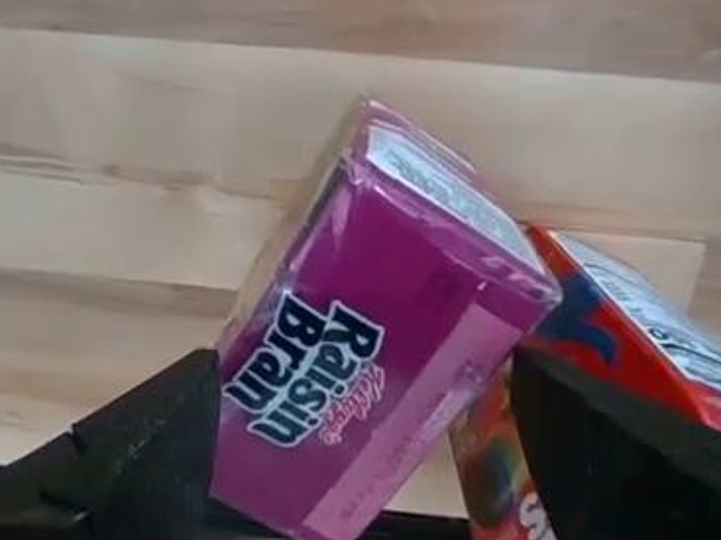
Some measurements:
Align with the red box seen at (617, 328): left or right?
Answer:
right
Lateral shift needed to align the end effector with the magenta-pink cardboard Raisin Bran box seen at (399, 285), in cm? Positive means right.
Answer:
0.6
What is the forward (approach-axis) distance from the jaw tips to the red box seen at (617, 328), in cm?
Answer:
3.8
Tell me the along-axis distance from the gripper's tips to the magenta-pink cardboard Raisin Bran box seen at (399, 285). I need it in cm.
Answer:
0.5
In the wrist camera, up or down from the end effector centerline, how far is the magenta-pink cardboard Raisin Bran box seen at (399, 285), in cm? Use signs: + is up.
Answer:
1.4
